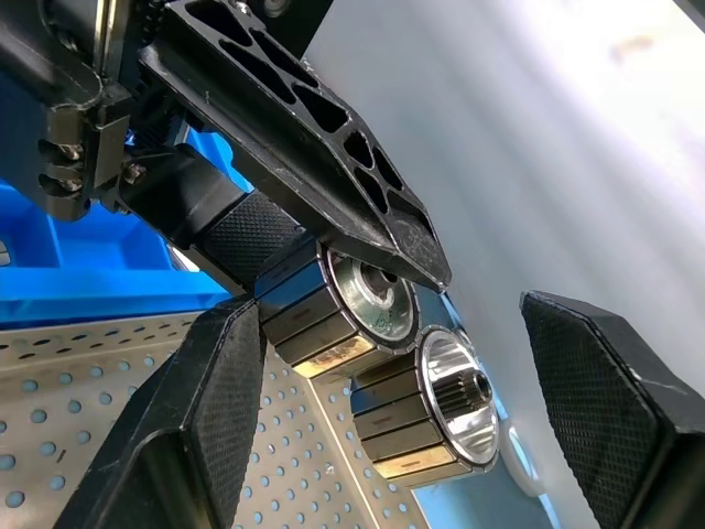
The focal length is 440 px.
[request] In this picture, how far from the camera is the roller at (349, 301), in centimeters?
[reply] ~9.3 cm
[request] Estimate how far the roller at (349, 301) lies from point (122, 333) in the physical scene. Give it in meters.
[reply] ~0.167 m
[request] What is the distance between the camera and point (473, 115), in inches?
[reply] ~23.8 in
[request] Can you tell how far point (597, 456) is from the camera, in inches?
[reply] ~2.9 in
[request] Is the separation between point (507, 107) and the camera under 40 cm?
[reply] No
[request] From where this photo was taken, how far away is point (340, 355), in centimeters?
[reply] ~9.9 cm
